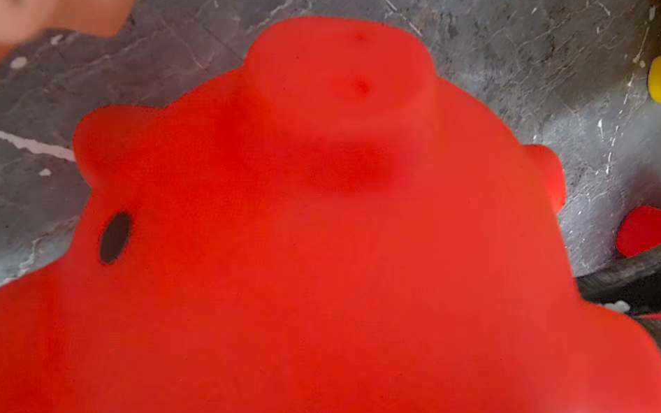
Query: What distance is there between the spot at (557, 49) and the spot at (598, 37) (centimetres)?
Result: Roughly 2.4 cm.
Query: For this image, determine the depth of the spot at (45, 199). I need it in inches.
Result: Maybe 4.7 in.
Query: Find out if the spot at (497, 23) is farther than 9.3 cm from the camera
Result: yes
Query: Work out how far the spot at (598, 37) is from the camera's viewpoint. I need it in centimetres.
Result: Close to 19.9 cm.
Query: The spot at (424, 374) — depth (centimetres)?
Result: Estimated at 6.3 cm.
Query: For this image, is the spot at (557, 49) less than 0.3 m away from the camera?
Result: yes
